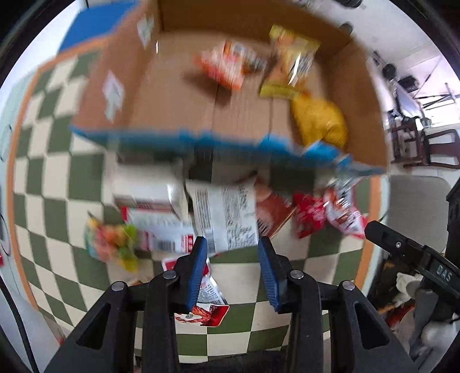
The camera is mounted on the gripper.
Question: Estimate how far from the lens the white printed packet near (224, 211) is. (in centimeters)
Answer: 22.2 centimeters.

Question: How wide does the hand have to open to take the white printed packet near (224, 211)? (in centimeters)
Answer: 8.0 centimeters.

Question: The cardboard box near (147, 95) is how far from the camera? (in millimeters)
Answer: 194 millimeters.

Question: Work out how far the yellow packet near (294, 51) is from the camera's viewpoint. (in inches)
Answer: 7.0 inches.

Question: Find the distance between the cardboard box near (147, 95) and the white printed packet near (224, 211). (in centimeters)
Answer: 19.0 centimeters.

